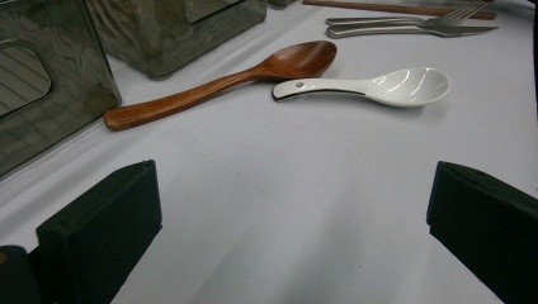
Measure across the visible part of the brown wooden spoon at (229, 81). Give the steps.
True span ≈ 17.7 cm
Opposite edges: (104, 116), (335, 52)
Span in pixels = √((335 - 104)² + (116 - 52)²) = 240 px
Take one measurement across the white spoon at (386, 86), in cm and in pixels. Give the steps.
True span ≈ 13.0 cm
Opposite edges: (275, 86), (449, 86)
Span in pixels = 449 - 275 = 174 px
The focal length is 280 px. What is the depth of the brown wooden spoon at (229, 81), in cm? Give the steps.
Depth = focal length × true span / span in pixels = 280 × 17.7 / 240 = 20.6 cm
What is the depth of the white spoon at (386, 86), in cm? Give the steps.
Depth = focal length × true span / span in pixels = 280 × 13.0 / 174 = 20.9 cm
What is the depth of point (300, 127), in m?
0.192
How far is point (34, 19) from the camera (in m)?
0.124
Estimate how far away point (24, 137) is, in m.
0.144
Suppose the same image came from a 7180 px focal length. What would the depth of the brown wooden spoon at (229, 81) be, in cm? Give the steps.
Depth = focal length × true span / span in pixels = 7180 × 17.7 / 240 = 529.5 cm
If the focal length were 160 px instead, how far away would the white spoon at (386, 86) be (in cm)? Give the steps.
Depth = focal length × true span / span in pixels = 160 × 13.0 / 174 = 12.0 cm
